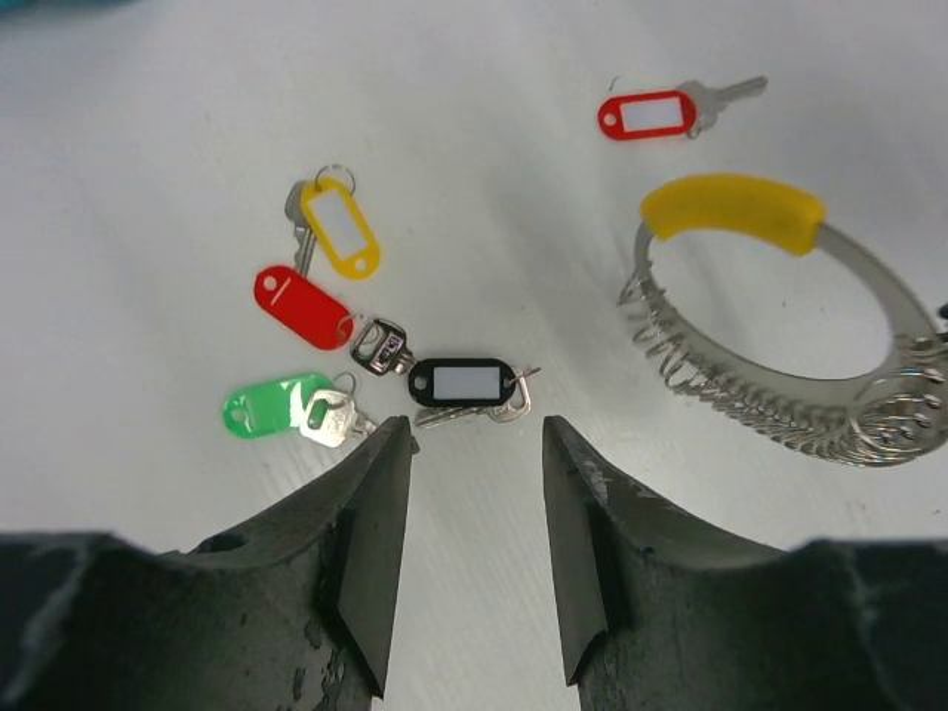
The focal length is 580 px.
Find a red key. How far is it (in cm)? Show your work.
Location: (653, 114)
Opposite edges: (599, 121), (696, 110)
Span in the image = sqrt((696 - 599)^2 + (121 - 110)^2) = 98 px
True span: about 4.9 cm
Distance = focal length * true span / span in the image = 580 * 4.9 / 98 = 29.0 cm
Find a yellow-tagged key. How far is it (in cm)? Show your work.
Location: (331, 211)
Opposite edges: (314, 182), (366, 276)
Span in the image = sqrt((366 - 314)^2 + (276 - 182)^2) = 107 px
True span: about 4.8 cm
Distance = focal length * true span / span in the image = 580 * 4.8 / 107 = 26.0 cm
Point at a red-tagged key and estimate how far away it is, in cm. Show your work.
Location: (285, 295)
Opposite edges: (257, 275), (349, 340)
Span in the image = sqrt((349 - 257)^2 + (340 - 275)^2) = 113 px
True span: about 5.0 cm
Distance = focal length * true span / span in the image = 580 * 5.0 / 113 = 25.7 cm
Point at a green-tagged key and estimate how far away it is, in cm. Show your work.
Location: (264, 408)
Opposite edges: (274, 381), (284, 430)
Span in the image = sqrt((284 - 274)^2 + (430 - 381)^2) = 50 px
True span: about 2.2 cm
Distance = focal length * true span / span in the image = 580 * 2.2 / 50 = 25.5 cm
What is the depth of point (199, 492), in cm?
24.7
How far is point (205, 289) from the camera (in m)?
0.252
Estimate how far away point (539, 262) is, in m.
0.270
